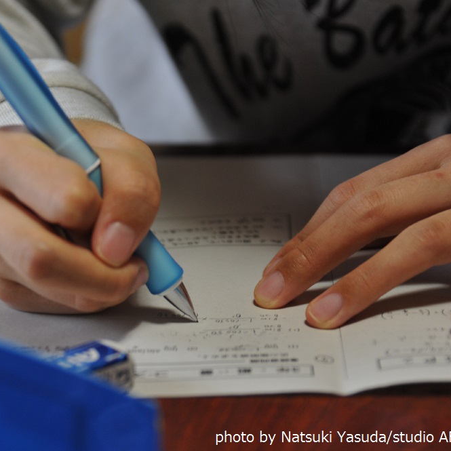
Looking at this photo, what's the depth of the pen grip at 154,258 in cm? A rough figure will do. Don't use digits.
Answer: Twenty-eight centimetres.
Give the depth of point 55,169 relative to the camera. Answer in cm. A rough figure will do. Don't use digits.
Answer: Twenty-six centimetres.
For this image, determine the depth of point 57,261. Answer in cm. A rough figure will do. Don't use digits.
Answer: Twenty-six centimetres.
